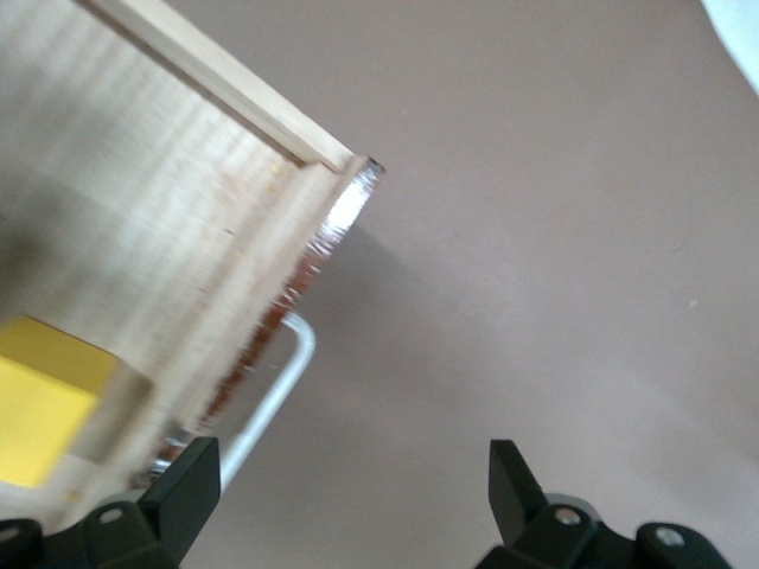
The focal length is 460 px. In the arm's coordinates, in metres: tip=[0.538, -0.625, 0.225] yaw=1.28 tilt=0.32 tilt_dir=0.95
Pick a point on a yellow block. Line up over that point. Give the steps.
Yellow block: at (53, 373)
Going straight down, the gripper lands at: (286, 315)
Offset right in the picture ≈ -0.115 m
Offset up in the picture ≈ 0.021 m (as if seen from straight overhead; perspective puts the point's pixel below the landing spot)
Picture right, in the arm's axes = (cos(yaw), sin(yaw)) = (cos(1.28), sin(1.28)) = (0.287, 0.958)
Picture up, in the arm's axes = (-sin(yaw), cos(yaw)) = (-0.958, 0.287)
Move = offset right · picture right + offset up · picture up = -0.115 · (0.287, 0.958) + 0.021 · (-0.958, 0.287) = (-0.053, -0.104) m
Goal = tip + move = (0.538, -0.625) + (-0.053, -0.104) = (0.485, -0.729) m
Distance to move = √((-0.053)² + (-0.104)²) = 0.117 m
Lined up before moving (within 0.02 m)? 0.117 ≥ 0.02, so no
